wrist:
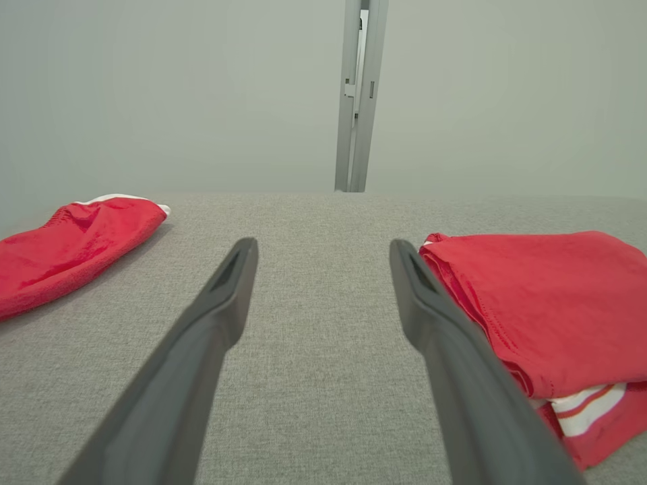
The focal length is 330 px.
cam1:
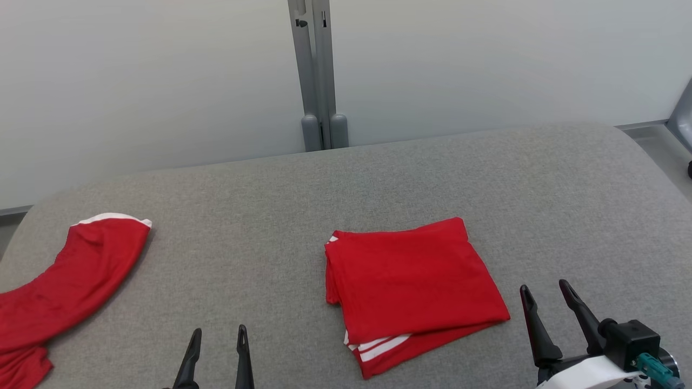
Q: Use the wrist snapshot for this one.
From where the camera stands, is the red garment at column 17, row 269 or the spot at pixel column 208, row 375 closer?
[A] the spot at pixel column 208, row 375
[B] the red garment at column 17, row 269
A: [A]
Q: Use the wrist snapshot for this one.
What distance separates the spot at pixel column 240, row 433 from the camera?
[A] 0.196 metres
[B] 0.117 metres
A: [A]
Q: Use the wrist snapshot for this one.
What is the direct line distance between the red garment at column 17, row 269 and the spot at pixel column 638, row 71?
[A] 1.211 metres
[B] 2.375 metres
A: [A]
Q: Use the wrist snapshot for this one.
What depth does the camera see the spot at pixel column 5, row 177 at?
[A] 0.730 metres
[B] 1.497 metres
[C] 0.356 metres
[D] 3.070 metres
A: [A]
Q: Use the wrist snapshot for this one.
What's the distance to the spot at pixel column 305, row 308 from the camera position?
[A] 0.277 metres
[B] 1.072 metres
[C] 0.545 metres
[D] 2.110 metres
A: [A]
